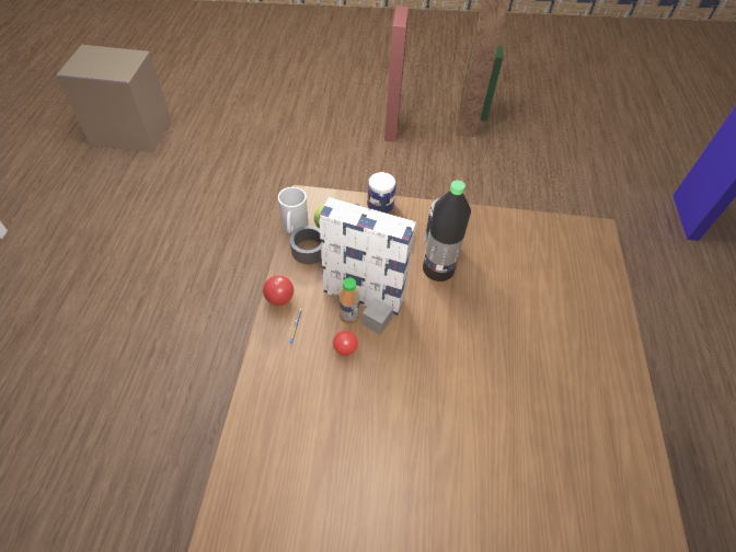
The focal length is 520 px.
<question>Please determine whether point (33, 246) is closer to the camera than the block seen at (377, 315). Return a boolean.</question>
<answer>False</answer>
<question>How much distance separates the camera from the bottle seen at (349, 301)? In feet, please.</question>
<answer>4.0</answer>
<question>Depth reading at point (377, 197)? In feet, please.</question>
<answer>4.8</answer>
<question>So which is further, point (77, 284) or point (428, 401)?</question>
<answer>point (77, 284)</answer>
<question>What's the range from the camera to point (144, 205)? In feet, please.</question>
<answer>7.8</answer>
